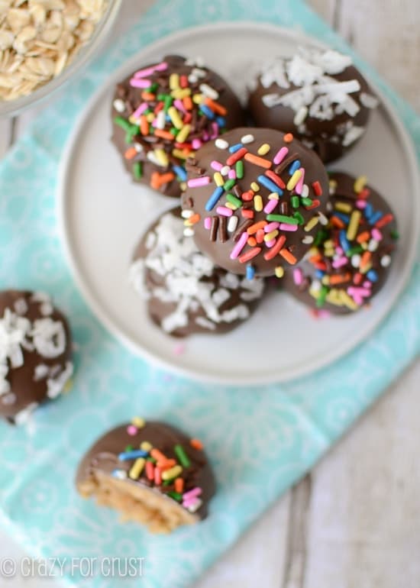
Operator: Looking at this photo, what's the depth of the bitten truffle located at <149, 475>, in millimetres?
Robot: 285 millimetres
Operator: Say the depth of the chocolate truffle located at <255, 200>. Measure in millimetres.
Robot: 250 millimetres
Operator: How far does pixel <26, 463> lie from the point of view of this shot, in millimetres?
Robot: 303 millimetres
Operator: So how far away from us is pixel <66, 164> in this picture, in millimetres?
Robot: 307 millimetres
Operator: Tell me the distance between the camera and pixel <147, 331>. Measure in millimetres.
Robot: 306 millimetres
Operator: distance from camera to pixel <21, 335>, in millimetres?
Robot: 287 millimetres
